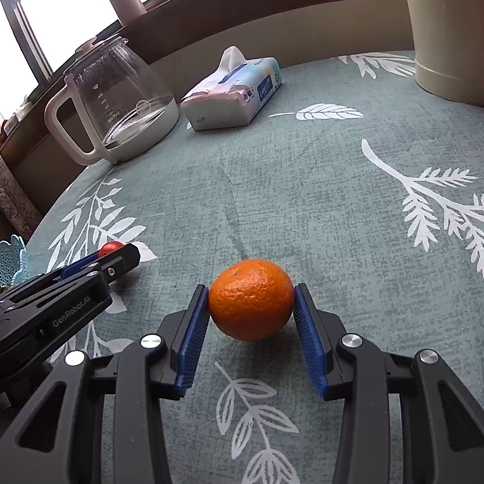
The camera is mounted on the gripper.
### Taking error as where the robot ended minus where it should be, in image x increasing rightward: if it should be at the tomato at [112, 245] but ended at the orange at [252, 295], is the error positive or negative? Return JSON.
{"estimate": "positive"}

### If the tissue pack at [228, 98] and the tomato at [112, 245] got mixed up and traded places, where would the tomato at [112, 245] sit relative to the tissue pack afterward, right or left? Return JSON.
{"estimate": "right"}

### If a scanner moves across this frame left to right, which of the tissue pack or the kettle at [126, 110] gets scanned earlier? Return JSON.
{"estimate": "the kettle"}

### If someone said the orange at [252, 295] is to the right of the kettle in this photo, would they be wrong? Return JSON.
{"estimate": "no"}

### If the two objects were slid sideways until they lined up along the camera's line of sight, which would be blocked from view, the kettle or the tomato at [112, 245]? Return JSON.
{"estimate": "the kettle"}

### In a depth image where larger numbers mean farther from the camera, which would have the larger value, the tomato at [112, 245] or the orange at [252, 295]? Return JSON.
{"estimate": "the tomato"}

